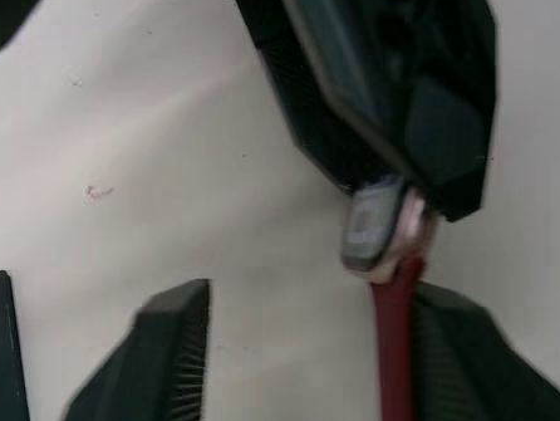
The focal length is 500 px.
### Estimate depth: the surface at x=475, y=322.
73 mm.

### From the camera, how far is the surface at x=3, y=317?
189 mm.

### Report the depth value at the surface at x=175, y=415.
64 mm.

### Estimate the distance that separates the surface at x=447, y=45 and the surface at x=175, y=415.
65 mm.

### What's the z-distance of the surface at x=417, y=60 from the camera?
72 mm.

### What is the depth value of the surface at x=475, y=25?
77 mm.

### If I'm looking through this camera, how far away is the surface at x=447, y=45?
75 mm.

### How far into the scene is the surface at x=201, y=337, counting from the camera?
86 mm.

